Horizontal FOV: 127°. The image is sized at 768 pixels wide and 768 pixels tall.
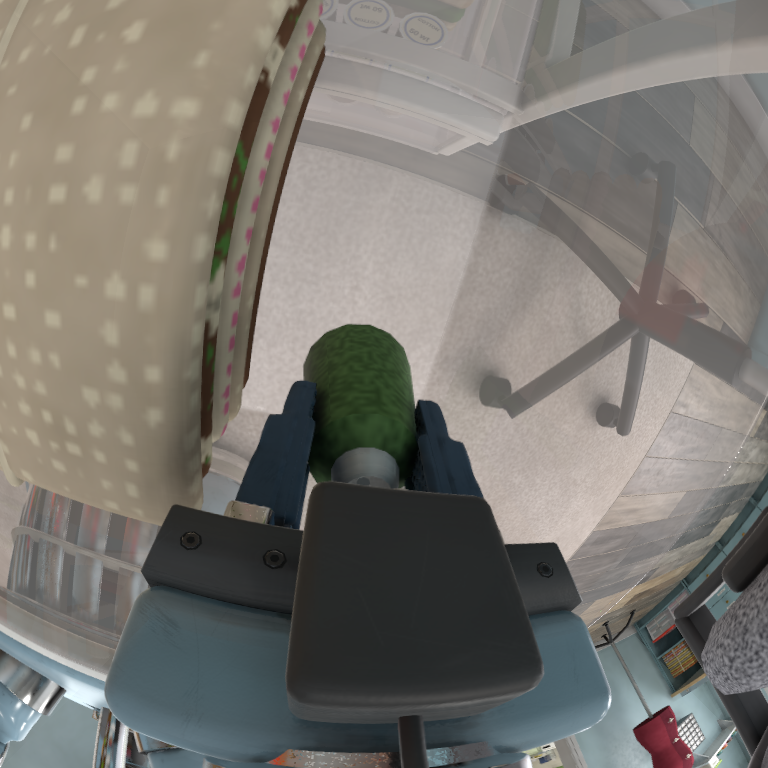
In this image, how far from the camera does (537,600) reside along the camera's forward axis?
2.37 inches

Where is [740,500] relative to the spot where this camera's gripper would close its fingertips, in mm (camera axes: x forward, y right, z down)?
(1189, 2395, 765)

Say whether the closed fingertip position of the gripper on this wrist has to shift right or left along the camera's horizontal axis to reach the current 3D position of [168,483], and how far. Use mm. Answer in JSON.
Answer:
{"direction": "left", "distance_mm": 62}

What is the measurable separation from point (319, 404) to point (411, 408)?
40 millimetres

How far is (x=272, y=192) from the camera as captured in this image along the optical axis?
13.7 centimetres

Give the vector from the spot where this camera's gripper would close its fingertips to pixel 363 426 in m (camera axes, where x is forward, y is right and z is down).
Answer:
(-0.031, 0.002, 0.001)

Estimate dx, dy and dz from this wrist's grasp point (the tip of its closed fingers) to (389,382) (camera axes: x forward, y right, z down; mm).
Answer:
(-6, 12, -16)

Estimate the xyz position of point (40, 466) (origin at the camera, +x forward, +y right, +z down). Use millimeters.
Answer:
(85, -133, 32)

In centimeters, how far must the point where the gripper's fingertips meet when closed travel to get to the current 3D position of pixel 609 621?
267.2

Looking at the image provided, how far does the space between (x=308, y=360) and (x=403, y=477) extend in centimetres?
9.0

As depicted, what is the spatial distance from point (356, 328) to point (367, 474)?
9.7cm

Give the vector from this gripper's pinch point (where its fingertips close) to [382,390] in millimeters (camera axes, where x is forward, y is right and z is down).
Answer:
(-14, 9, -12)

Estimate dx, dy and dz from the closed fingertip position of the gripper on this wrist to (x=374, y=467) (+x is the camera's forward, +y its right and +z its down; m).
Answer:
(-0.040, 0.006, 0.014)

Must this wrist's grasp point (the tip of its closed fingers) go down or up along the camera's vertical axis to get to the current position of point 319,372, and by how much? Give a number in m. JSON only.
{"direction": "up", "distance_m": 0.020}

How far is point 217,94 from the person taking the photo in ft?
0.177

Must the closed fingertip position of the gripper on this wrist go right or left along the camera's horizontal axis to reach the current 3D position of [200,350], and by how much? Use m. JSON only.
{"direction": "left", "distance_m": 0.044}

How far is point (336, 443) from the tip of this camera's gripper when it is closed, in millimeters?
33

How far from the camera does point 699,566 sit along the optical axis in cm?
169.5

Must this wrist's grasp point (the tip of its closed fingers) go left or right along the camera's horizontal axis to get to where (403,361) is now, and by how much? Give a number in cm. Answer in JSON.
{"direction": "right", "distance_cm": 2.0}

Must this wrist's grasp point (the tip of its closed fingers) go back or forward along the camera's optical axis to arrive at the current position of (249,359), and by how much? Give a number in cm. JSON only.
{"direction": "forward", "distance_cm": 4.2}
